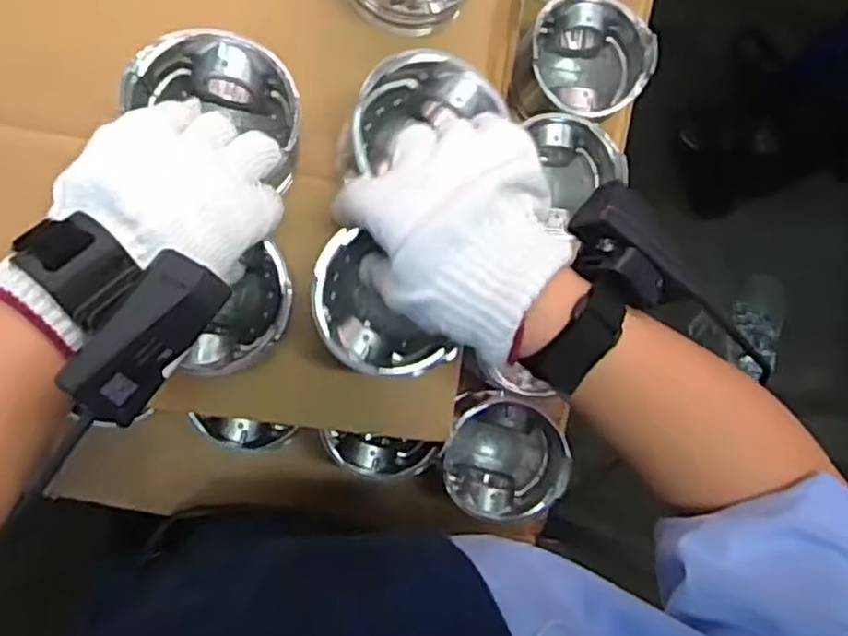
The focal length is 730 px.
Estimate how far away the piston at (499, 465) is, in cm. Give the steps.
Endpoints: (501, 391), (501, 524)
Actual size ≈ 9.8 cm
Size in pixels = 524 - 391 = 133 px
Distance from the camera = focal length · actual size / size in pixels = 730 · 9.8 / 133 = 53.8 cm
